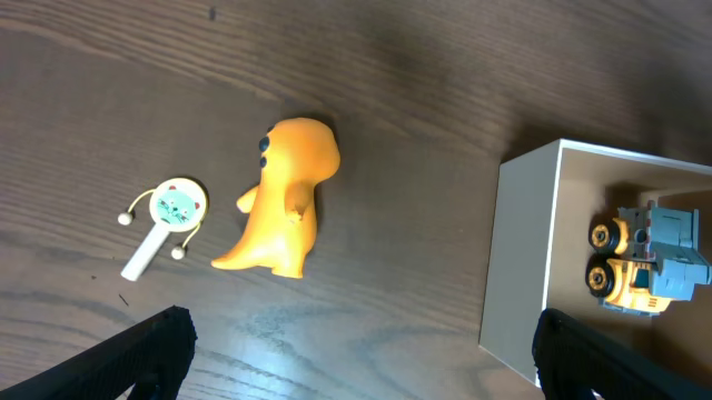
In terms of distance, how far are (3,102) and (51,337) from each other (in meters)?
0.224

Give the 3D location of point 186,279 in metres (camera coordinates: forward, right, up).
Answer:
(0.336, -0.162, -0.074)

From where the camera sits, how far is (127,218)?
0.332m

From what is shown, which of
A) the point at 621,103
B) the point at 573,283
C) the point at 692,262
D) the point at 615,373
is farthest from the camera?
the point at 621,103

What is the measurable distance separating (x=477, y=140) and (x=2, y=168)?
1.501 feet

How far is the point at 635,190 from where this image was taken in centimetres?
37.8

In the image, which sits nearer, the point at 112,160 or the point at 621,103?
the point at 112,160

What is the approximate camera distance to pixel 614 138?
1.287 feet

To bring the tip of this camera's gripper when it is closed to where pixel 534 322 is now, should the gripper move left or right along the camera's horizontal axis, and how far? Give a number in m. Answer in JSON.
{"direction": "right", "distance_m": 0.131}

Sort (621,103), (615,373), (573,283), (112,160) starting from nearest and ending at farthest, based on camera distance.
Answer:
(615,373)
(112,160)
(573,283)
(621,103)

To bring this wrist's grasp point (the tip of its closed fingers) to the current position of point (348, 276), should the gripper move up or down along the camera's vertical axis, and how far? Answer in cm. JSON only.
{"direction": "down", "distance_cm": 4.0}

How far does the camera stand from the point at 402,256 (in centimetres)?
35.7

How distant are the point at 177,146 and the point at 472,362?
0.357 metres

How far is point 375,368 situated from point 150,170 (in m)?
0.286

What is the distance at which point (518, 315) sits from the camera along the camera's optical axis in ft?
0.961

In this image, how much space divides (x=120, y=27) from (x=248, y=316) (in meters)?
0.312

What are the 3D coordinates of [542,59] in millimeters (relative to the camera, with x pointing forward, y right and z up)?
(394, 201, 155)

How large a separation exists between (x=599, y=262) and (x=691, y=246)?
7.4 cm

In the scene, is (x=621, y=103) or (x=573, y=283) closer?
(x=573, y=283)

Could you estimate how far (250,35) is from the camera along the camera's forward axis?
0.367m

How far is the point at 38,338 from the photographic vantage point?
1.049ft

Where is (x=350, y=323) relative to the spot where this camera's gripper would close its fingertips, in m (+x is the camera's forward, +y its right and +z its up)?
(0.251, -0.007, -0.085)

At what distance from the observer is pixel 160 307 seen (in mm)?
332

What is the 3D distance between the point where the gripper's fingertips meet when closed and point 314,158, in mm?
222

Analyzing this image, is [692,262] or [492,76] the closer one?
[692,262]

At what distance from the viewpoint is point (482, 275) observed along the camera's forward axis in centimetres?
36.3

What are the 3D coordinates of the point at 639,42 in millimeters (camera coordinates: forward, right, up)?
(408, 319, 180)
